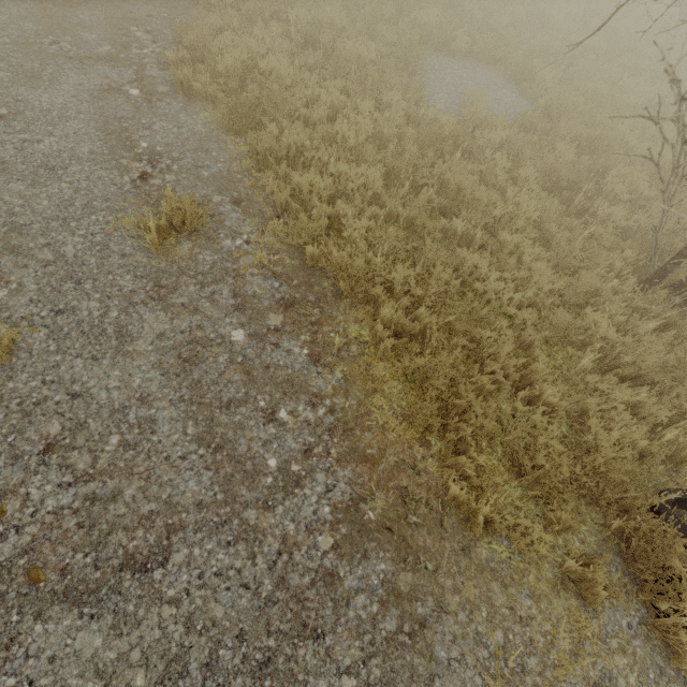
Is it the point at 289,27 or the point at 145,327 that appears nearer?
the point at 145,327

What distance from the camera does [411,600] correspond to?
2.81 meters

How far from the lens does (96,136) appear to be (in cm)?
497

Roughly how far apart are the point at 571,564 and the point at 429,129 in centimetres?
591

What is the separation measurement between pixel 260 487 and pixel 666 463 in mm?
4459

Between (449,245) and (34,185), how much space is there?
5590mm

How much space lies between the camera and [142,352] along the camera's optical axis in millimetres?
3531

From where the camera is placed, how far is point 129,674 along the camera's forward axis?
236 cm

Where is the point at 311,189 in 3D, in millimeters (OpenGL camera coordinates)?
(-437, 2127, -4742)

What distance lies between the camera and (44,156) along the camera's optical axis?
4.61 m

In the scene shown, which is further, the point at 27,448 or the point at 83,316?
the point at 83,316

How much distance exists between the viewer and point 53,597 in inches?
99.0

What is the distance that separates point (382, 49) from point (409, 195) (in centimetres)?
445

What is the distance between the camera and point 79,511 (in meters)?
2.79

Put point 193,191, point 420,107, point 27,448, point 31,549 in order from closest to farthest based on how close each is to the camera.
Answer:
point 31,549 < point 27,448 < point 193,191 < point 420,107

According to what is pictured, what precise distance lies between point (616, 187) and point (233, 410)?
7216 mm

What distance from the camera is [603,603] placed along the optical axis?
2979 millimetres

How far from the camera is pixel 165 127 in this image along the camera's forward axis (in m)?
5.36

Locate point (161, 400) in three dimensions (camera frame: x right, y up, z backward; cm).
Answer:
(-176, -56, -333)

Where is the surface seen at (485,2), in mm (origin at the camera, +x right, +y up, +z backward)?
(4309, 10325, -10406)

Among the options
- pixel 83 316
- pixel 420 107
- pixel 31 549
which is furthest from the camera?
pixel 420 107

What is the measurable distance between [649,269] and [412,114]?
478cm

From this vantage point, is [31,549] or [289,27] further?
[289,27]
